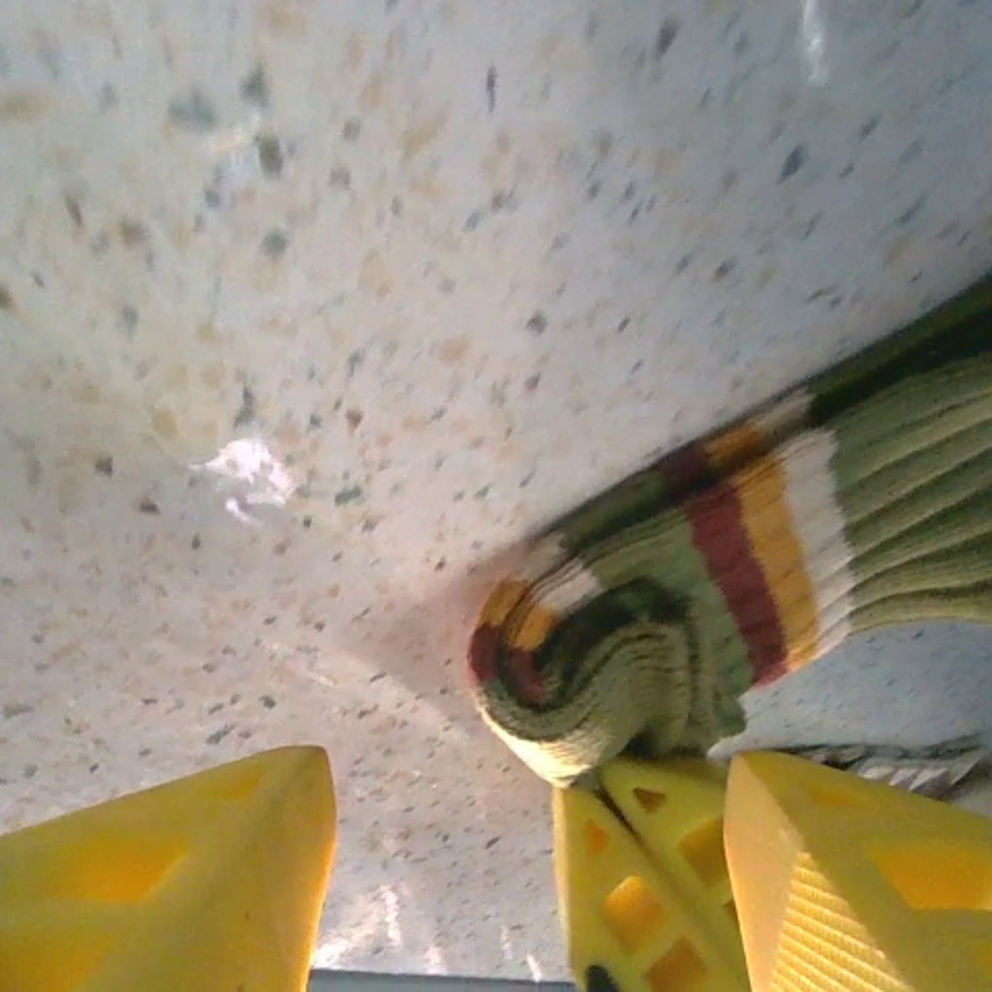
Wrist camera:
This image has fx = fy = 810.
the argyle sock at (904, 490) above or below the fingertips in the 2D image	above
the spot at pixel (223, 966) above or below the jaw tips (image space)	below
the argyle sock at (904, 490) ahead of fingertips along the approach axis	7.0 centimetres
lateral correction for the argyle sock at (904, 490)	right
